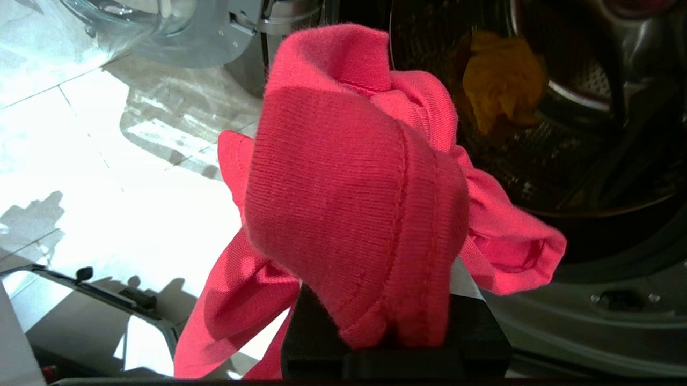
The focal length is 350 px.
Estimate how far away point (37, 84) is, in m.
0.854
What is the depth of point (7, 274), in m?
0.531
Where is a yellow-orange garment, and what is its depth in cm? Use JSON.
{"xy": [502, 75], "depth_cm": 70.8}
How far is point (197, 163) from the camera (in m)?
0.879
